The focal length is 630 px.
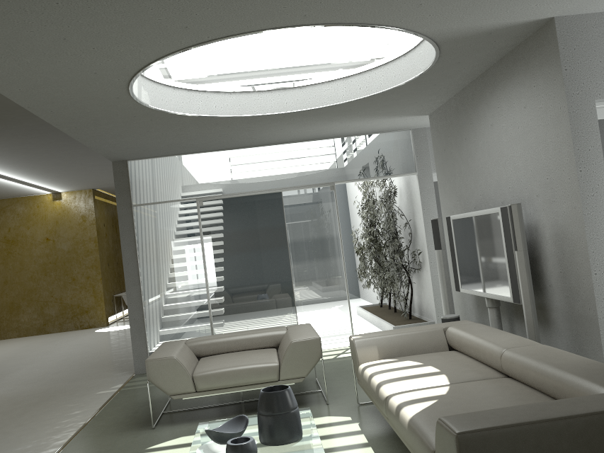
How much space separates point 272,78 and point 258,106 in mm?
354

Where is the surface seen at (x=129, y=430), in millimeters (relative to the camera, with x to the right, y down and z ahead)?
(-1430, 1696, 5237)

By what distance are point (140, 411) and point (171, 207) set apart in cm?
291

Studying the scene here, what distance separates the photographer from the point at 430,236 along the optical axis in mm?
8222

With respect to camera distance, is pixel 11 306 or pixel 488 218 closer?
pixel 488 218

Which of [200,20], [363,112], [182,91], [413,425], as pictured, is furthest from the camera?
[363,112]

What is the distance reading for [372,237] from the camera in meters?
9.65

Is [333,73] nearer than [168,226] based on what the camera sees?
Yes

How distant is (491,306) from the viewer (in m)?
5.64

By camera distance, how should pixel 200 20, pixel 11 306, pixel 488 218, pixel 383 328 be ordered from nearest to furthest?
pixel 200 20, pixel 488 218, pixel 383 328, pixel 11 306

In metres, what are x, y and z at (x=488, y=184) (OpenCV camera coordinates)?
(1.73, -0.39, 5.85)

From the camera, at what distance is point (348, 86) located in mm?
6103

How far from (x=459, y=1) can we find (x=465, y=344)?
7.62ft

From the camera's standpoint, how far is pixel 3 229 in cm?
1475

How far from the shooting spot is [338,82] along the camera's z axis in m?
6.15

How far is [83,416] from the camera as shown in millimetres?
5945

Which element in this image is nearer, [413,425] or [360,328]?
[413,425]

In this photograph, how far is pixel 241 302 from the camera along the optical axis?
797 centimetres

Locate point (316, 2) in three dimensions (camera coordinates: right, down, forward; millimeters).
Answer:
(83, -1260, 3507)

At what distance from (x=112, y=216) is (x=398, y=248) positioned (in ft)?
34.8

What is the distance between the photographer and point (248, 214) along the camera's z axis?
316 inches

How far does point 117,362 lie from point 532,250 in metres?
6.24

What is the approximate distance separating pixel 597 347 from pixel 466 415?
2123 millimetres
